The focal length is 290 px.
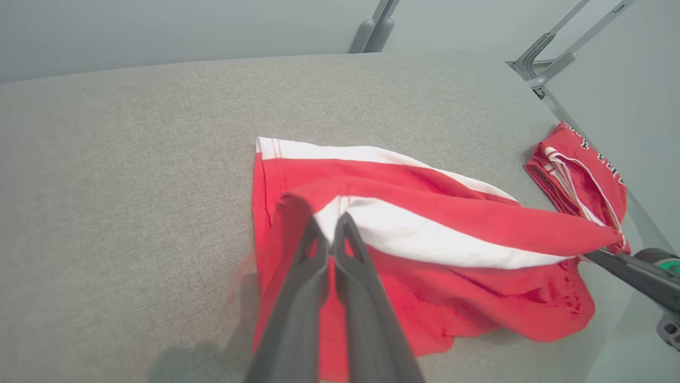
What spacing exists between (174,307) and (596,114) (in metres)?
1.33

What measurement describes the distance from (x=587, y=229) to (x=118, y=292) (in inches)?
13.71

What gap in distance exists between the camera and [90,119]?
23.0 centimetres

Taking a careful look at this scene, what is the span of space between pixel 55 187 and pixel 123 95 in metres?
0.10

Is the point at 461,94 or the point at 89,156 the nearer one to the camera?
the point at 89,156

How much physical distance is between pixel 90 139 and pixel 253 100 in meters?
0.14

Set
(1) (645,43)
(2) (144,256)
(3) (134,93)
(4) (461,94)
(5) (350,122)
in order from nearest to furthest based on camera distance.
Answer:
(2) (144,256)
(3) (134,93)
(5) (350,122)
(4) (461,94)
(1) (645,43)

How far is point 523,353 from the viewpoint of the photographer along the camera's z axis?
0.913 ft

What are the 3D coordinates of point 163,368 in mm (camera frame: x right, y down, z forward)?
(-109, 109, 170)

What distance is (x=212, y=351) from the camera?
0.18 metres

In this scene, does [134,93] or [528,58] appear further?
[528,58]

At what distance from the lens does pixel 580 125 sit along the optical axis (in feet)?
3.37

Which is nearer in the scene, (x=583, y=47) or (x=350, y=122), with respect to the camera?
(x=350, y=122)

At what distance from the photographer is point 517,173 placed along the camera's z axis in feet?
1.30

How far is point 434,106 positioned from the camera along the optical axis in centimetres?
40.1

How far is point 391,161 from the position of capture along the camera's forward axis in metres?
0.30

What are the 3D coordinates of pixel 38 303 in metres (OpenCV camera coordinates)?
(-0.183, 0.068, 0.162)

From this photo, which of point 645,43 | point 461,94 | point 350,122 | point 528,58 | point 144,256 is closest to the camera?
point 144,256

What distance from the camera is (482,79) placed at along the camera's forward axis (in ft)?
1.66

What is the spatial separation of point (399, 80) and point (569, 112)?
40.39 inches

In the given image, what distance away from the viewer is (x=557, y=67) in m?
1.10

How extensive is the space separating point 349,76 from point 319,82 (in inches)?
1.92

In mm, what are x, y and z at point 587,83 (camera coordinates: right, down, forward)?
(890, -388, 1013)
